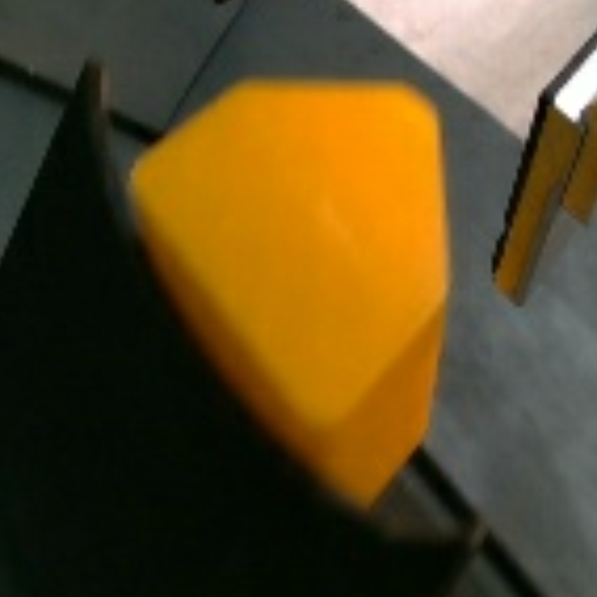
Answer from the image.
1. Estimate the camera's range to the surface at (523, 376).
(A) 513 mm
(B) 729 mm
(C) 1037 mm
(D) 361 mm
D
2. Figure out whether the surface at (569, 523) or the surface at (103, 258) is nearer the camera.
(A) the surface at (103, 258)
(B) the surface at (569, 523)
A
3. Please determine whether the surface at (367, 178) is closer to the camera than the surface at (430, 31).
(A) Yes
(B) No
A
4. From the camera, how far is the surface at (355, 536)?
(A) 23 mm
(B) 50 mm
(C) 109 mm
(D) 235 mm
C
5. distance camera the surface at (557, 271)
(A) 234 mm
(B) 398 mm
B
